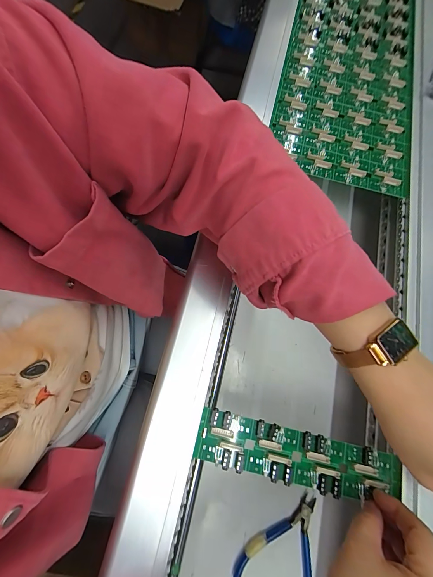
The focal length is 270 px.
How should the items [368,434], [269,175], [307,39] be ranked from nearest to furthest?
[269,175], [368,434], [307,39]

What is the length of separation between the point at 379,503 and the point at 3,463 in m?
0.289

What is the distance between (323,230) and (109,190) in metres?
0.144

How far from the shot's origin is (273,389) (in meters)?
0.370

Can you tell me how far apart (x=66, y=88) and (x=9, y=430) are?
8.84 inches

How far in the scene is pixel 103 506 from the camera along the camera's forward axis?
0.396 m

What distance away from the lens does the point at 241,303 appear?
0.363 meters

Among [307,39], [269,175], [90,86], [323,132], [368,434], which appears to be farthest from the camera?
[307,39]

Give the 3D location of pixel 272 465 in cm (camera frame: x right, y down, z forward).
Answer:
(4.8, 15.3, 24.8)

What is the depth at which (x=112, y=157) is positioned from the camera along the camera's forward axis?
0.148 meters

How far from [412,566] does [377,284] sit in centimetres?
18.0

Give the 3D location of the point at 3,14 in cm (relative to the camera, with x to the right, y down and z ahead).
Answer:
(-9.6, -12.4, 10.8)

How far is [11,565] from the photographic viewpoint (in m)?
0.207

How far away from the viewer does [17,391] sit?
19.4cm

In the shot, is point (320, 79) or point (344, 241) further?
point (320, 79)

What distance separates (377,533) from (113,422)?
1.007ft

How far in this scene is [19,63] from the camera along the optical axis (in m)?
0.112

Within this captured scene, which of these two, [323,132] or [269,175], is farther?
[323,132]

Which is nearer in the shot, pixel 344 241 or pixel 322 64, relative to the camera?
pixel 344 241

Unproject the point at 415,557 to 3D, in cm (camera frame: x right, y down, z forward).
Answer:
(12.8, 17.3, 19.2)

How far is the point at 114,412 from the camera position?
1.245 ft

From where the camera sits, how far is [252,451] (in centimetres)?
25.2

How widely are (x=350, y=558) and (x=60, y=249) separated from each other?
27.8cm
